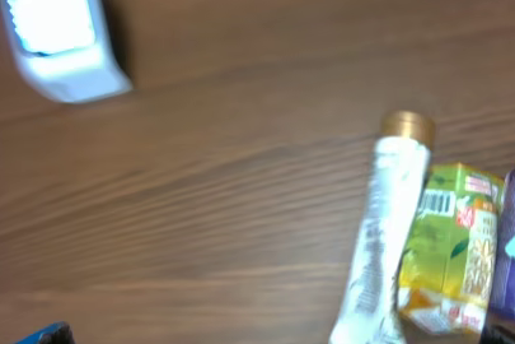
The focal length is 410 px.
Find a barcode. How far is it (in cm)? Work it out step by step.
Pixel: (436, 203)
Endpoints: (421, 200), (455, 204)
Size in pixels = sqrt((455 - 421)**2 + (204 - 200)**2) = 34 px
Physical size ~ 2.7 cm
Depth = focal length * physical size / size in pixels = 410 * 2.7 / 34 = 32.6 cm
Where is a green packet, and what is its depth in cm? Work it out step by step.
Pixel: (448, 258)
Endpoints: (438, 332), (460, 163)
Size in pixels = sqrt((460 - 438)**2 + (332 - 163)**2) = 170 px
Physical size ~ 13.7 cm
Depth = focal length * physical size / size in pixels = 410 * 13.7 / 170 = 33.0 cm
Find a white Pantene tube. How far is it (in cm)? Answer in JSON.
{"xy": [366, 335], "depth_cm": 33.7}
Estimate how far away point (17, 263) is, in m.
0.459
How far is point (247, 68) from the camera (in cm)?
45.2
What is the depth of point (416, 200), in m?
0.344
